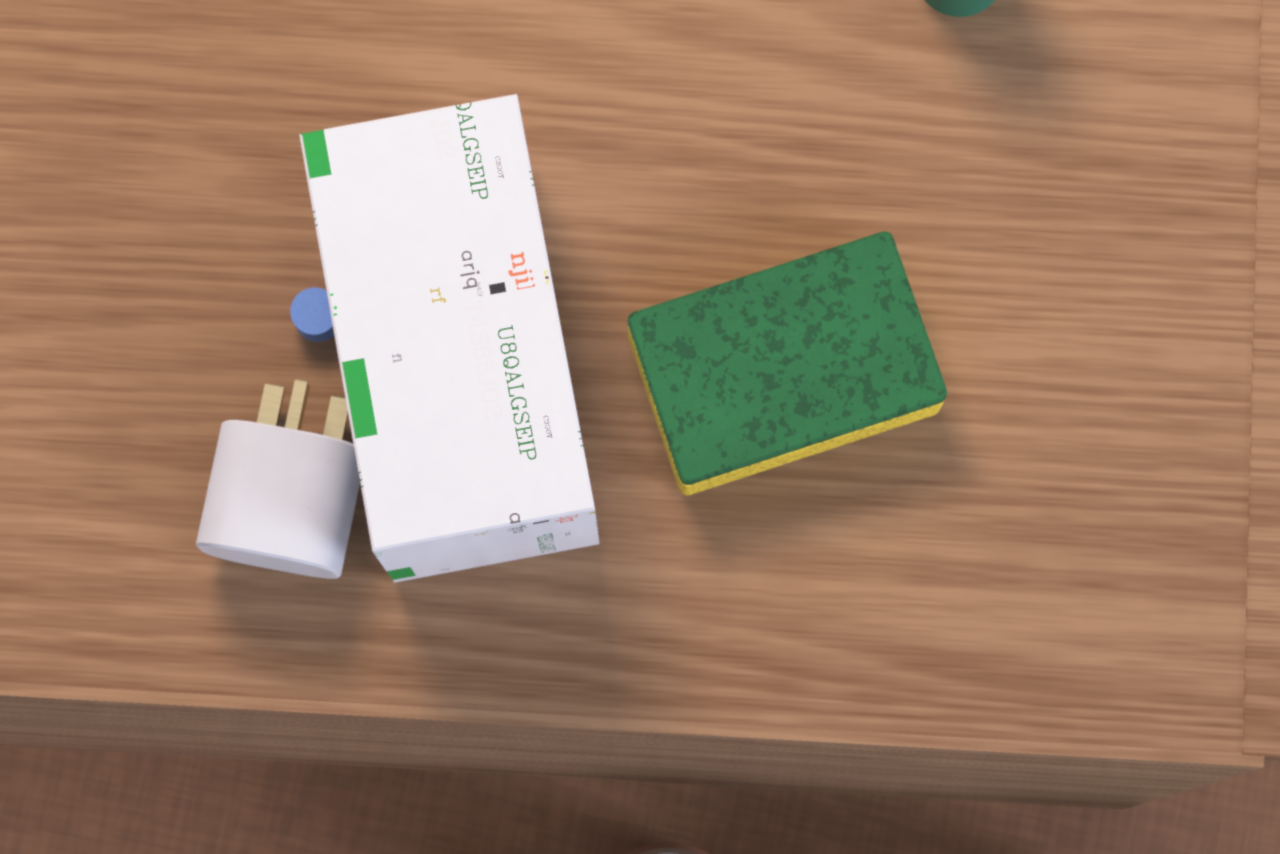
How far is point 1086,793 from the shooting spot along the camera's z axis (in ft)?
3.938

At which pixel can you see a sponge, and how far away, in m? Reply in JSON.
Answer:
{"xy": [786, 362], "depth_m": 0.993}

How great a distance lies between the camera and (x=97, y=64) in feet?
3.413

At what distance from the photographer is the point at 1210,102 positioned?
3.401 ft

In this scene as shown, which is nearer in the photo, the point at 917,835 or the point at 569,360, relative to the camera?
the point at 569,360

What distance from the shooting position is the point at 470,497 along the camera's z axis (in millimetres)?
933

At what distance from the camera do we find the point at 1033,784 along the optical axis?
1.163 metres

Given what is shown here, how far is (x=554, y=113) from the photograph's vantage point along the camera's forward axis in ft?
3.402

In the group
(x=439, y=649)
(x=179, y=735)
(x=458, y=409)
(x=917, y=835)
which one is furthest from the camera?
(x=917, y=835)

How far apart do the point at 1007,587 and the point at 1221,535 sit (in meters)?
0.072

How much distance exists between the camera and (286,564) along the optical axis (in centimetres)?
98.7

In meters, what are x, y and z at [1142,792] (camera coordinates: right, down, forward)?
(0.190, 0.138, 1.173)

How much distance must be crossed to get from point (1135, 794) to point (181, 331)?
1.365 feet

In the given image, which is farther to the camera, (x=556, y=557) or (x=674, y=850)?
(x=674, y=850)

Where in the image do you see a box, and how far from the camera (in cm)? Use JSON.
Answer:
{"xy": [449, 339], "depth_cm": 94.1}

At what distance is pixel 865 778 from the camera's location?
1186mm

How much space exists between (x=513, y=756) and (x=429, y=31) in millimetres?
291

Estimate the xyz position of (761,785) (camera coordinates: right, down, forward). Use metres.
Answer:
(0.050, 0.147, 1.275)

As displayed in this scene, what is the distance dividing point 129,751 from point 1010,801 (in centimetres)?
36.8
